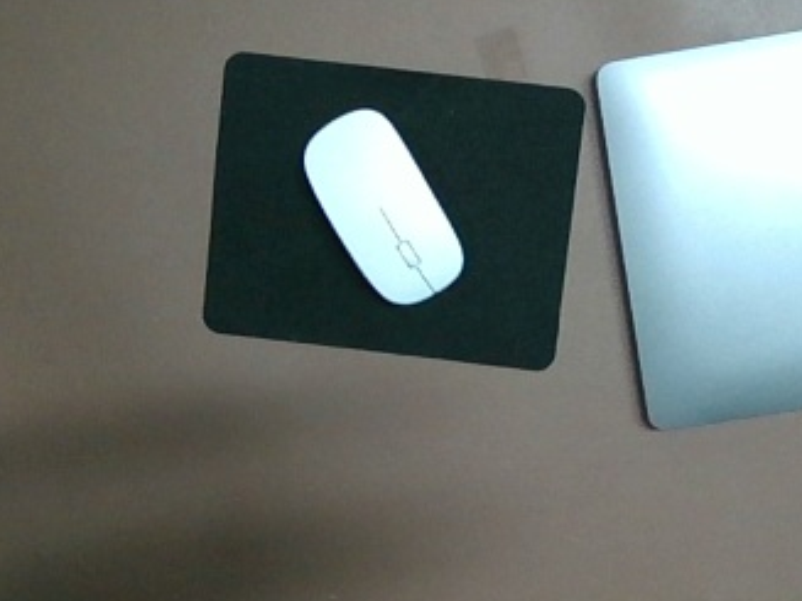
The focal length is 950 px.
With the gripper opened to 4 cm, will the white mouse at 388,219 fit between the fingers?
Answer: Nope.
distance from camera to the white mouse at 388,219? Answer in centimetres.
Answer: Somewhere near 52.2 cm.
